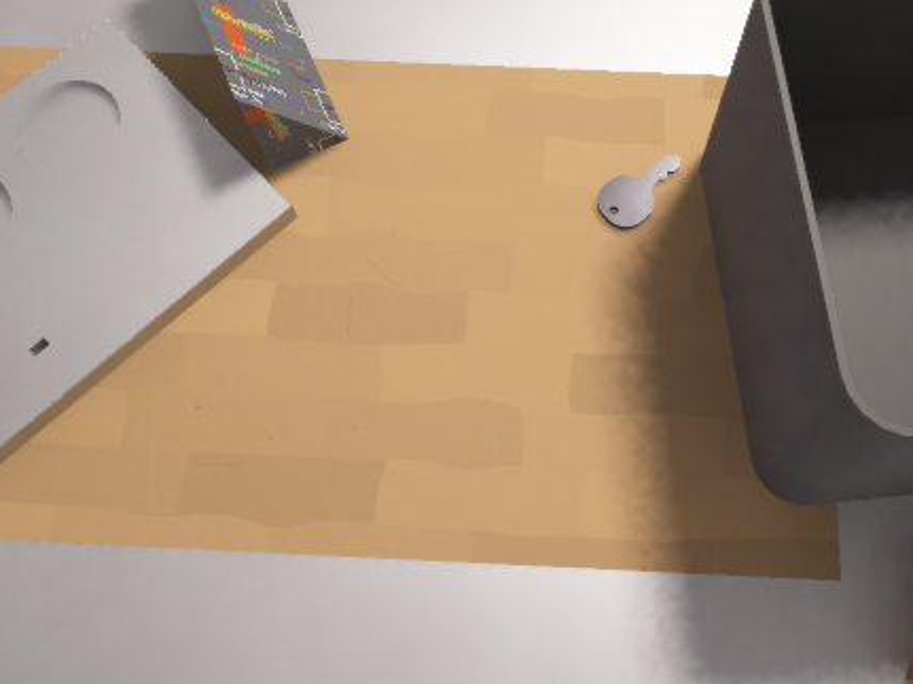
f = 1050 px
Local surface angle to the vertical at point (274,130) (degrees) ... 0 deg
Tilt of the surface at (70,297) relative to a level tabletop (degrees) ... 0 deg
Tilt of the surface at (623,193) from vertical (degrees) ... 90 deg
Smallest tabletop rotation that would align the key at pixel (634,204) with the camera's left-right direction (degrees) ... 40 deg
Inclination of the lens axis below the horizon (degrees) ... 73 deg
